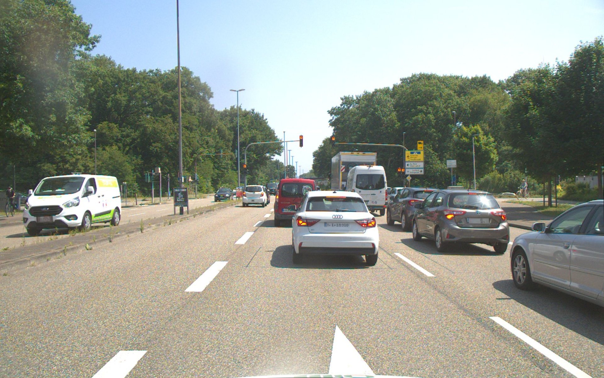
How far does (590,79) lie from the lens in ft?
81.0

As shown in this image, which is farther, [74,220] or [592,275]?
[74,220]

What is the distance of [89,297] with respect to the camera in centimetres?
696

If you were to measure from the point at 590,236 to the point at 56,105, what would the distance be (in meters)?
27.1

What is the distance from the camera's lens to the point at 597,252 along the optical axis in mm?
6076

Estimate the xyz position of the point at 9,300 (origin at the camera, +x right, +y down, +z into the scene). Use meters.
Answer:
(-3.91, 1.42, 6.67)

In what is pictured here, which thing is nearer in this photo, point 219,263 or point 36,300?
point 36,300

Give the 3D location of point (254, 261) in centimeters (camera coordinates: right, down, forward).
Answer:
(-106, 146, 1035)

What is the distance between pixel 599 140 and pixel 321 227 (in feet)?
66.8

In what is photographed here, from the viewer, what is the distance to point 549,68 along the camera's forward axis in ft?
102

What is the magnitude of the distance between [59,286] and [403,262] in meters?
6.27

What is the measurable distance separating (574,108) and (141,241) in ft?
69.5

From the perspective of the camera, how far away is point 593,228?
6.35 metres

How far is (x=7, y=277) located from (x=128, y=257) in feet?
8.43

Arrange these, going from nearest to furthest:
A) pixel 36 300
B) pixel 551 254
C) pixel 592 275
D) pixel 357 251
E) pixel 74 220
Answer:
pixel 592 275 → pixel 36 300 → pixel 551 254 → pixel 357 251 → pixel 74 220

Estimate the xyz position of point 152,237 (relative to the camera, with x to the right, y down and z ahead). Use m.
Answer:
(-4.46, 1.42, 14.68)

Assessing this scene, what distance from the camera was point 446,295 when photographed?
23.7 feet

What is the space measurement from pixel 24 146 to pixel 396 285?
43683 mm

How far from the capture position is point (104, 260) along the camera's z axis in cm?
1041

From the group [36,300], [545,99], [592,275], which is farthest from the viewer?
[545,99]

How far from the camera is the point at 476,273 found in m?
9.22

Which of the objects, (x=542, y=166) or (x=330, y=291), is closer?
(x=330, y=291)

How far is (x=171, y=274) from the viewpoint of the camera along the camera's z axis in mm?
8704
